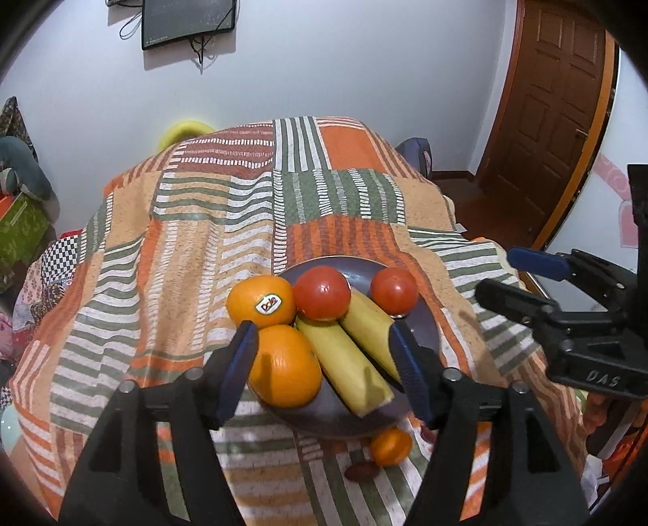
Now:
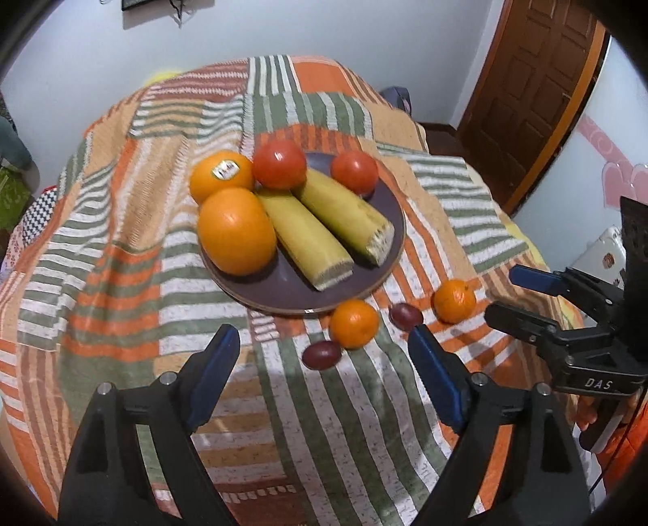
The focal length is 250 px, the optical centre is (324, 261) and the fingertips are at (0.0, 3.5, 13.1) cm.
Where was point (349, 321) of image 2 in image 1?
[387, 449]
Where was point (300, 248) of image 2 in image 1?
[343, 382]
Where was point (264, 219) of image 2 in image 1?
[310, 362]
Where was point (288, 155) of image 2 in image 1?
[331, 287]
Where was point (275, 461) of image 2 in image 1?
out of view
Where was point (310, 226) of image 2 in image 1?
[352, 360]
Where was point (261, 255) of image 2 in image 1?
[309, 394]
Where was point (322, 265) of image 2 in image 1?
[363, 400]
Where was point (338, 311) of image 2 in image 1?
[378, 440]
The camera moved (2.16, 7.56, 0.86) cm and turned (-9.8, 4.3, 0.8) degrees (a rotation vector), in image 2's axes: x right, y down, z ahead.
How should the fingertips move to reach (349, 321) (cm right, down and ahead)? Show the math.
In image 1: (387, 449)
Lens distortion: too large to triangulate
Depth ≈ 15.9 cm
Right of the camera = (x - centre x) × depth / focal length = (349 - 324) × 15.9 / 250 = 1.6 cm
Down from the camera = (y - centre y) × depth / focal length = (321 - 261) × 15.9 / 250 = 3.8 cm
Offset = (right, down, depth) - fingertips = (1.6, 3.8, 15.9) - (0.0, 3.5, 13.1) = (1.6, 0.3, 2.8) cm
Between the fingers? no
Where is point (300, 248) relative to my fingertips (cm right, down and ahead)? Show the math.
In image 1: (343, 382)
Lens distortion: too large to triangulate
Depth ≈ 18.5 cm
Right of the camera = (x - centre x) × depth / focal length = (300 - 324) × 18.5 / 250 = -1.8 cm
Down from the camera = (y - centre y) × depth / focal length = (248 - 261) × 18.5 / 250 = -1.0 cm
Offset = (right, down, depth) - fingertips = (-1.8, -1.0, 18.5) - (0.0, 3.5, 13.1) = (-1.8, -4.5, 5.4) cm
Between the fingers? no
